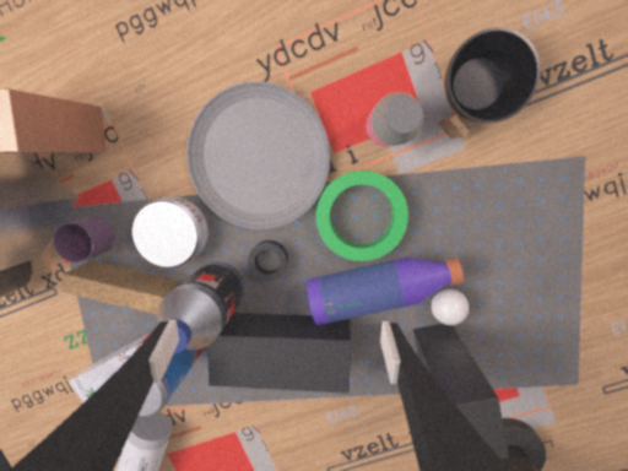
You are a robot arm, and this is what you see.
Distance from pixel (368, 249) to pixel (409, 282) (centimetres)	6.1
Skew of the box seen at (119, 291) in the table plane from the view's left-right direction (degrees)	13
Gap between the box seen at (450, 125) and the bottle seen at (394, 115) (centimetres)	3.3
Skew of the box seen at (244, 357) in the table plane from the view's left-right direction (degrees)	1
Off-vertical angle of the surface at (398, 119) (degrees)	90
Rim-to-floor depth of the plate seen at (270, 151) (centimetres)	0.9
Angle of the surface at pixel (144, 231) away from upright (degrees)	90
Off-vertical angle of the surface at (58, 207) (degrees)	0
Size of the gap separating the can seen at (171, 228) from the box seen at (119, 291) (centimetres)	2.4
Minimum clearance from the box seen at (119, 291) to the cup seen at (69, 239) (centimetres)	1.0
